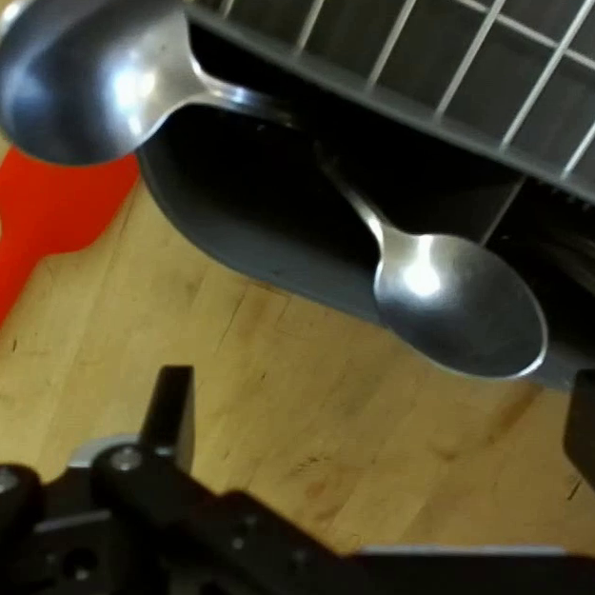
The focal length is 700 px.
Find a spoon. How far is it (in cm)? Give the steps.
Location: (460, 305)
Endpoints: (385, 323), (440, 234)
Size in pixels = √((440 − 385)² + (323 − 234)²) = 105 px
Actual size ≈ 2.9 cm
Distance = focal length × actual size / size in pixels = 700 × 2.9 / 105 = 19.3 cm
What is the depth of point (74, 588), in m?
0.116
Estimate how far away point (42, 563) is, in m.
0.111
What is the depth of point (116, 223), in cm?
34.2
